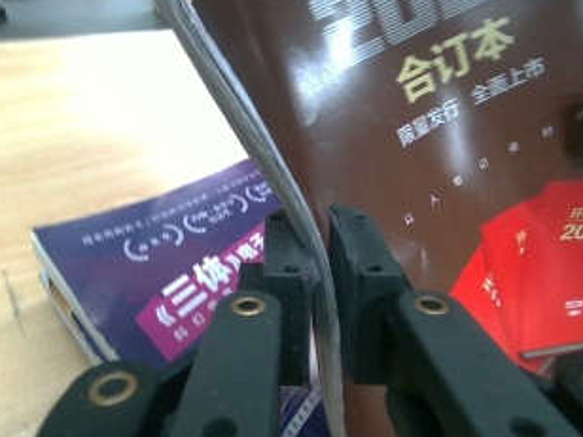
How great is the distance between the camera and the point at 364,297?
0.077 metres

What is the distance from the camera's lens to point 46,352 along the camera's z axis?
0.576ft

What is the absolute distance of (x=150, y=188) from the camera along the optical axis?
0.263m

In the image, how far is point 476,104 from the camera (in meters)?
0.141

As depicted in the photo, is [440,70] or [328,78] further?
[440,70]

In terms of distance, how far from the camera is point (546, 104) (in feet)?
0.487

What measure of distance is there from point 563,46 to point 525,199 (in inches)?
2.17

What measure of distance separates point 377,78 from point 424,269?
68 millimetres

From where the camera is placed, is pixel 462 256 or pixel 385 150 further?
pixel 462 256

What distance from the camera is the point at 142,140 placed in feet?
0.972

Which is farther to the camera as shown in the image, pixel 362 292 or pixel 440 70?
pixel 440 70

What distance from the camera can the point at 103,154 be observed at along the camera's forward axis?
0.903 ft

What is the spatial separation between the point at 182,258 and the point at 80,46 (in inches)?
11.67

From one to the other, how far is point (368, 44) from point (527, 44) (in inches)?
2.74

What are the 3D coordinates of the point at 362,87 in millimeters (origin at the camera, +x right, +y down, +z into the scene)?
(20, -37, 116)

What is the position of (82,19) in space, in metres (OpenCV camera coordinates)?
(-0.815, -0.775, 1.541)

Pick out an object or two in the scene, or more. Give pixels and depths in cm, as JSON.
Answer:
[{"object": "purple-covered book", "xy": [154, 265], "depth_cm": 18.1}, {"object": "magazine", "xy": [474, 133], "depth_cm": 14.6}]

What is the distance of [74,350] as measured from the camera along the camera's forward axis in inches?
7.06
